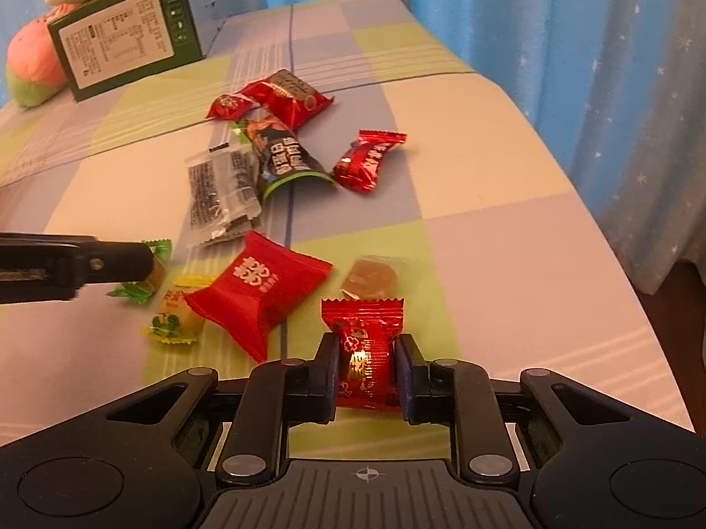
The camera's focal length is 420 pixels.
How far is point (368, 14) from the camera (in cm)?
52.2
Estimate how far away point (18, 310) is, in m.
0.219
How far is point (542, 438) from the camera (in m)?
0.071
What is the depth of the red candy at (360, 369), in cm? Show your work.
Actual size ≈ 3.7 cm
Edges: (360, 409), (362, 299)
Size in pixels = √((362 − 360)² + (409 − 299)²) = 110 px
Depth = focal length × actual size ÷ size in pixels = 420 × 3.7 ÷ 110 = 14.1 cm
